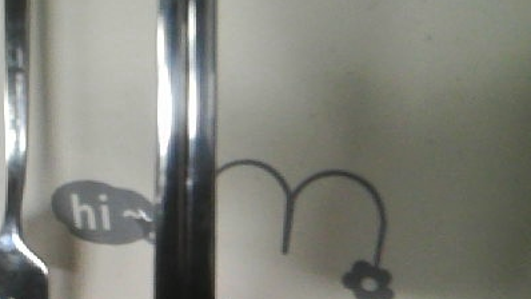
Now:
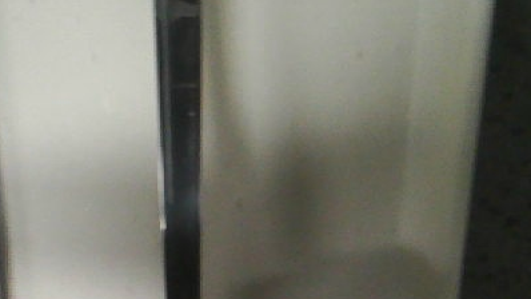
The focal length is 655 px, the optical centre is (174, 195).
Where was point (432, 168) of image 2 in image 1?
out of view
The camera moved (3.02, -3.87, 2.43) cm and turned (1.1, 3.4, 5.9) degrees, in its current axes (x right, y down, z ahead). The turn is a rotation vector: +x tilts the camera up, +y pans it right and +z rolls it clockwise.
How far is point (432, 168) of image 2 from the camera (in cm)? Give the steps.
Same point in image 1: out of view, so can't triangulate
Depth by eye ≈ 11.3 cm
